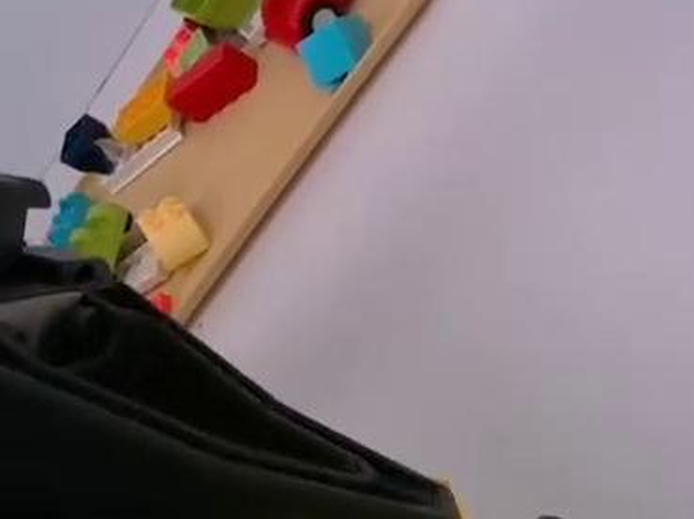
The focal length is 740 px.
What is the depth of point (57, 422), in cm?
8.8
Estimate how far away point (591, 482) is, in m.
0.255
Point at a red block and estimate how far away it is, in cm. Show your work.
Location: (220, 76)
Endpoints: (180, 112), (245, 55)
Span in the image = sqrt((245 - 180)**2 + (112 - 55)**2) = 86 px
Physical span ~ 6.5 cm
Depth = focal length * physical span / span in the image = 740 * 6.5 / 86 = 55.9 cm
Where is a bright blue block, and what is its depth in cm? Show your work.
Location: (337, 46)
Endpoints: (309, 70), (365, 26)
Span in the image = sqrt((365 - 309)**2 + (70 - 26)**2) = 71 px
Physical span ~ 4.1 cm
Depth = focal length * physical span / span in the image = 740 * 4.1 / 71 = 42.7 cm
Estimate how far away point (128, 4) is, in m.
0.743
